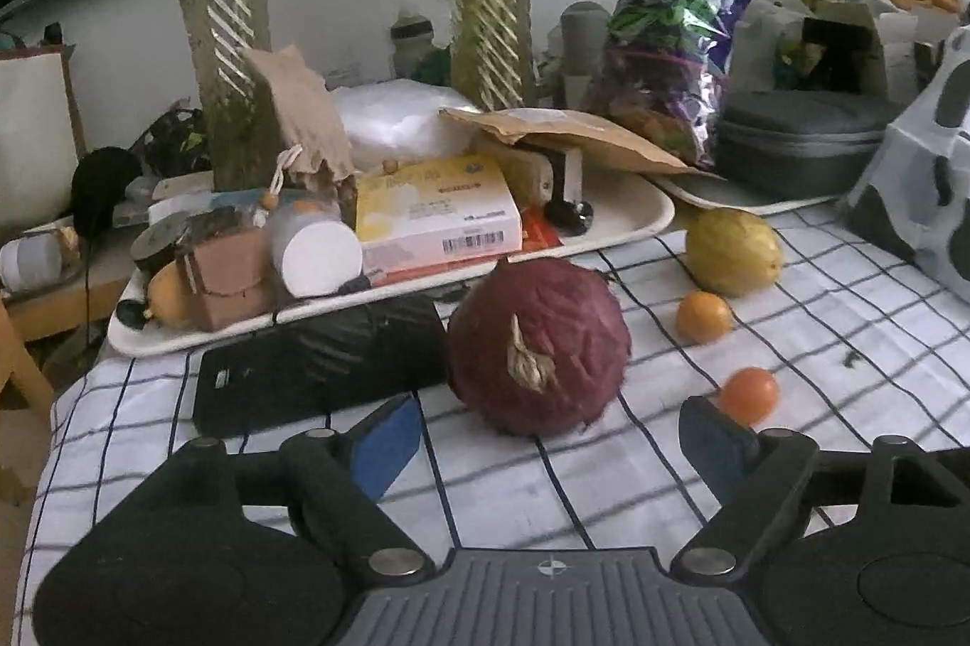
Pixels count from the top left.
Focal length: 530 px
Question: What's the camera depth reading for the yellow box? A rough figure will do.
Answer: Roughly 34 centimeters.

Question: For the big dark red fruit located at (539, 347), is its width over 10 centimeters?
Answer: No.

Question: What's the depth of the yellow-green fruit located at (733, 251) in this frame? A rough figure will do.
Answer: Roughly 29 centimeters.

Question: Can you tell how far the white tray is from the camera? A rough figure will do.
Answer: Roughly 38 centimeters.

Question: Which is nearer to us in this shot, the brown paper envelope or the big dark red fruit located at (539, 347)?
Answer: The big dark red fruit.

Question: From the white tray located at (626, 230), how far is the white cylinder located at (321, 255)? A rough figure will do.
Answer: Roughly 21 centimeters.

